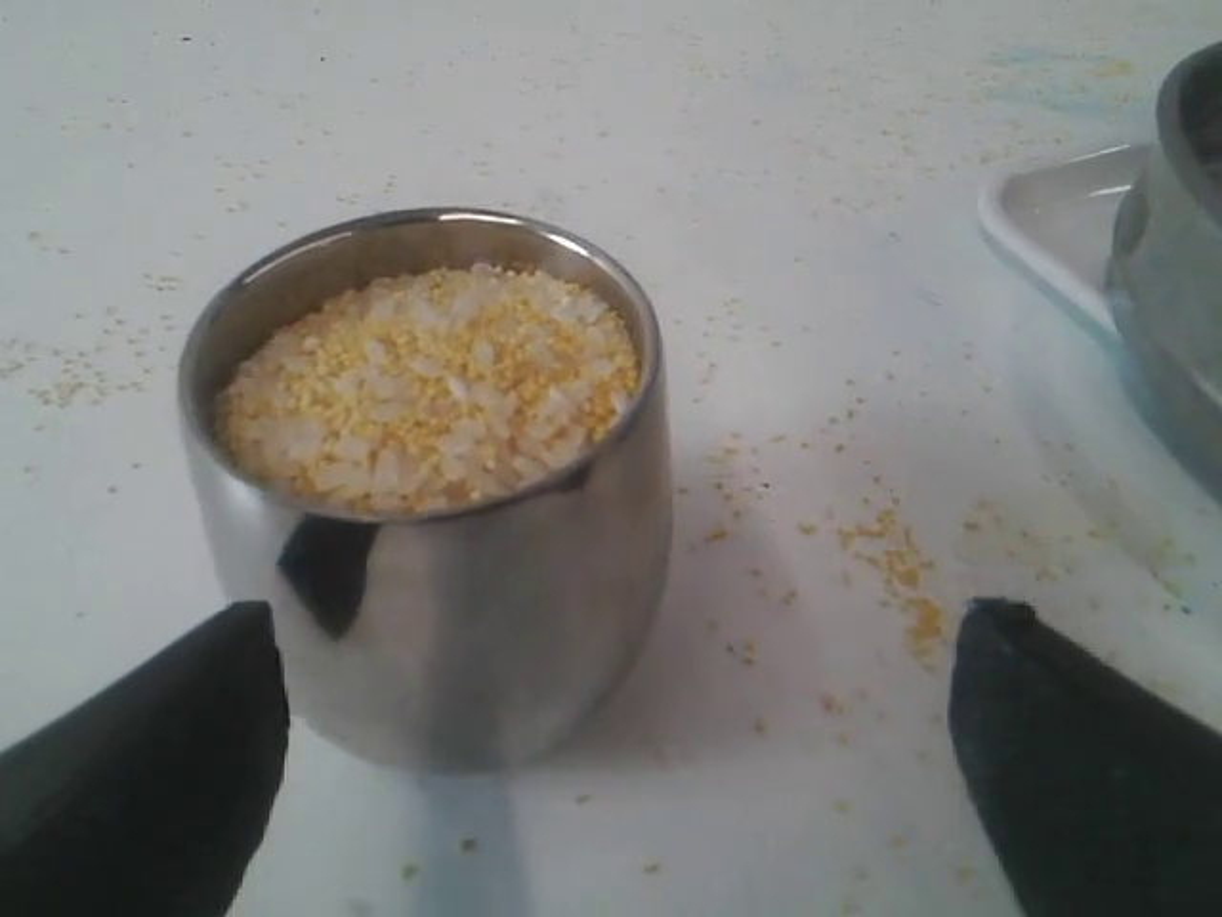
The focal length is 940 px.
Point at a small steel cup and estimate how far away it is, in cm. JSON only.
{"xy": [451, 640], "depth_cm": 12.7}
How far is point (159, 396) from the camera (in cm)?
23.2
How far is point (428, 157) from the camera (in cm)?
32.0
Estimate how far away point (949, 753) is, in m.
0.171
